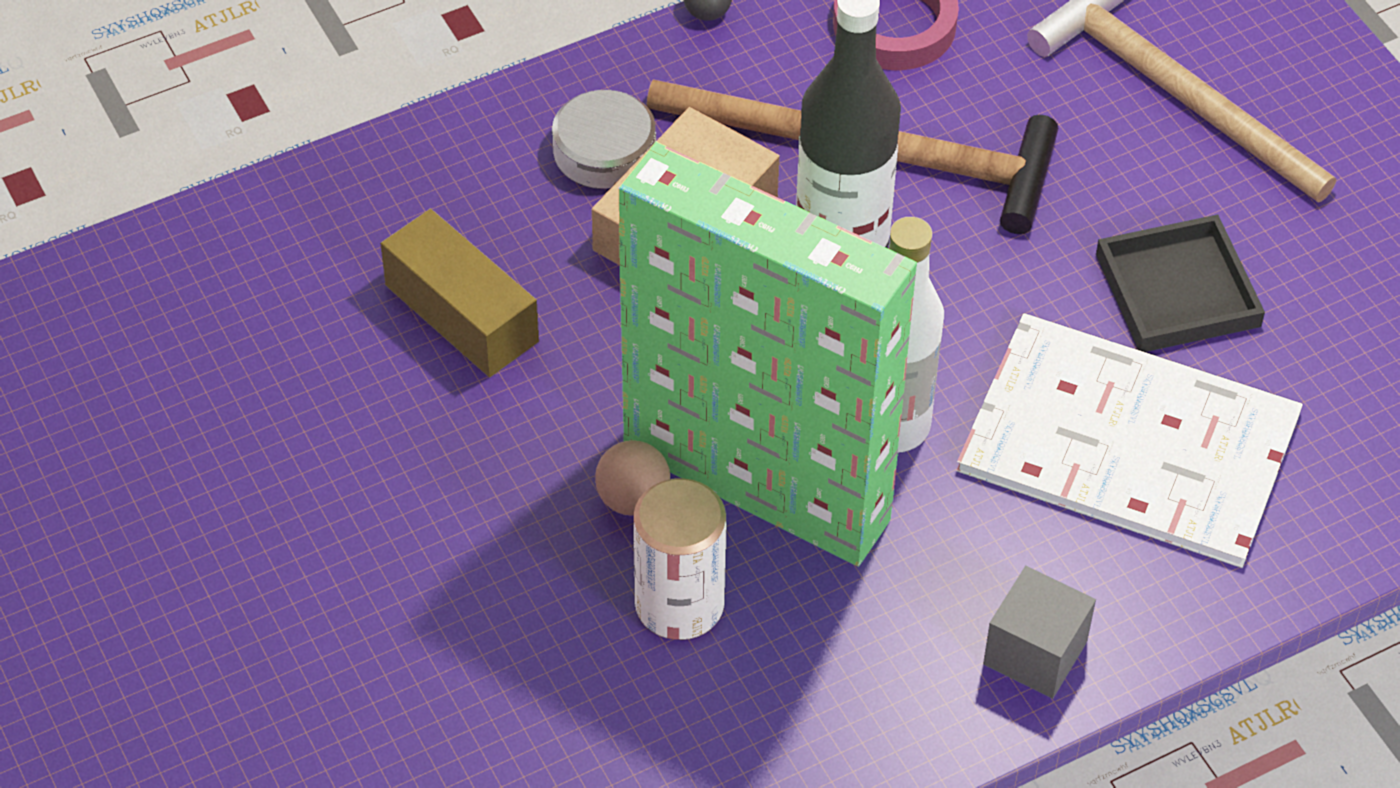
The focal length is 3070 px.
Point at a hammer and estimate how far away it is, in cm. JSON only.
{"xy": [911, 146], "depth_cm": 252.7}
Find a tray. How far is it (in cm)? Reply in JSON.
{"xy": [1179, 283], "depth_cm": 247.0}
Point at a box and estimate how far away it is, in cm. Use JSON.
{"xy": [460, 292], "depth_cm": 239.2}
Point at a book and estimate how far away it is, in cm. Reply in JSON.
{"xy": [1131, 439], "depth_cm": 236.6}
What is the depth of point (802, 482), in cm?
226.6
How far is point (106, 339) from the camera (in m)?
2.43
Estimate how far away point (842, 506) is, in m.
2.26
